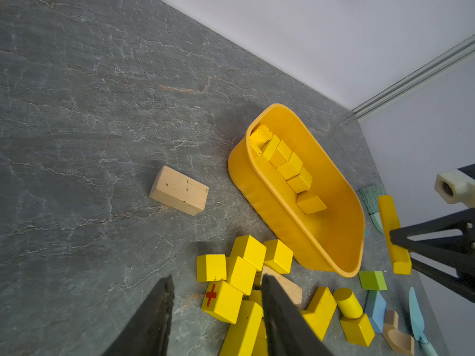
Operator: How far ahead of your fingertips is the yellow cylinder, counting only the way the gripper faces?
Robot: It's 12.5 cm.
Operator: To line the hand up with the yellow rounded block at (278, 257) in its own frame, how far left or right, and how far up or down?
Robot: In the gripper's frame, pointing the fingers straight at the yellow rounded block at (278, 257) calls for a shift of 8.5 cm to the right and 11.8 cm down.
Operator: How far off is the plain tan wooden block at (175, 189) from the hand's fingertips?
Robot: 13.5 cm.
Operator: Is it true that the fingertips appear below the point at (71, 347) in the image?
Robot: No.
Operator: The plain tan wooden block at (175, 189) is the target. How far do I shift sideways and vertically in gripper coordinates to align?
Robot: To center the plain tan wooden block at (175, 189) on the tool axis, the gripper moves 4.0 cm to the left and 2.4 cm down.
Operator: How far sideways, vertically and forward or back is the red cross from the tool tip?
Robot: Shift 0.2 cm to the left, 11.4 cm down and 7.4 cm forward.
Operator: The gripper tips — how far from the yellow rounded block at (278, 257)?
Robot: roughly 19.1 cm
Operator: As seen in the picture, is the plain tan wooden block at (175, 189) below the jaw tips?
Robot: No.
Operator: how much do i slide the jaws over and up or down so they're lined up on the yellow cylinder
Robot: About 20.9 cm to the right and 21.8 cm down.
